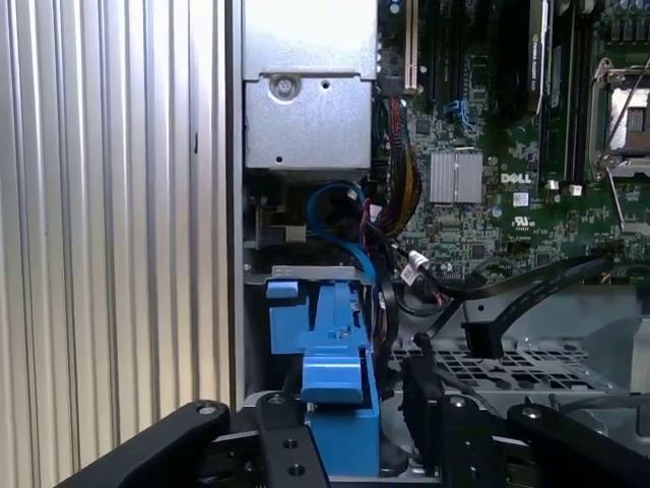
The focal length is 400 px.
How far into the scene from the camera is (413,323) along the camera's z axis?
35.9 cm

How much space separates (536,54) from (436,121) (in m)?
0.090

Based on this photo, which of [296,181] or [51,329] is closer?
[296,181]

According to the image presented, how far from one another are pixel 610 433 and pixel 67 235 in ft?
1.540

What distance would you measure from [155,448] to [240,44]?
17.5 centimetres

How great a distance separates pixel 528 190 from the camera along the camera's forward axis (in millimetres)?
343

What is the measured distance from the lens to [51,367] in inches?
14.86

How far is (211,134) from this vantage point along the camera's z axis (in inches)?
14.39

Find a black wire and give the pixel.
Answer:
(528, 295)

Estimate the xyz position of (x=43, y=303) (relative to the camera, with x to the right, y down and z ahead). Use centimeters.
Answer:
(-26.4, 5.2, 37.2)

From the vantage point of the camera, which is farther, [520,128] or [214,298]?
[214,298]

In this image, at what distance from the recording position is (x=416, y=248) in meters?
0.347

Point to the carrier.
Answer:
(336,355)

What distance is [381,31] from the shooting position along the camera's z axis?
0.329 metres

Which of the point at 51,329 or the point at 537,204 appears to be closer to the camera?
the point at 537,204

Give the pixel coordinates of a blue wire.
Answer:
[313, 210]

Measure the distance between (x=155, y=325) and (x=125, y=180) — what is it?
138 mm

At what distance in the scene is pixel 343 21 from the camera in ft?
0.631

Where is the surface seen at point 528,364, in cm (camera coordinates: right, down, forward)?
(16.7, 9.6, 32.8)

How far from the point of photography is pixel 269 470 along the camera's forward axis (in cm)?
7.9
